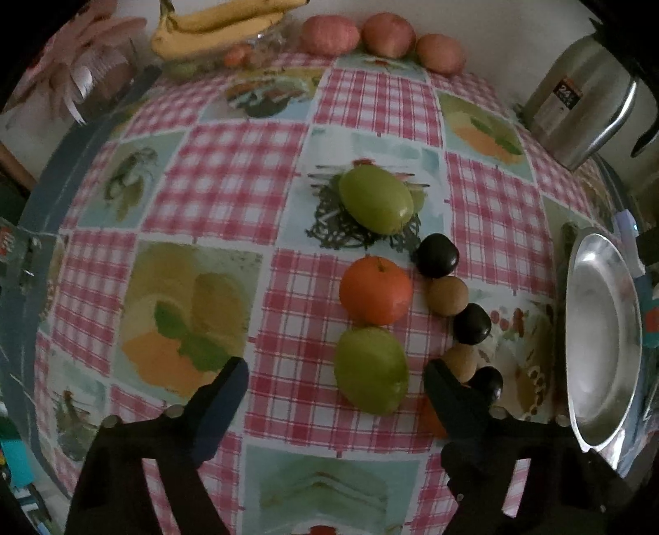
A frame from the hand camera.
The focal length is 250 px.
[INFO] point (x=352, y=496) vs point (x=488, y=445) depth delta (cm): 6.5
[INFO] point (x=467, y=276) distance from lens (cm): 16.3
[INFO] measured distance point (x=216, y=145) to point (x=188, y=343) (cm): 16.7
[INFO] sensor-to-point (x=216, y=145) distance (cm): 18.0
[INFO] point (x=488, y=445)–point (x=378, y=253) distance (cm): 13.0
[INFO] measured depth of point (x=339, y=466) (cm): 13.0
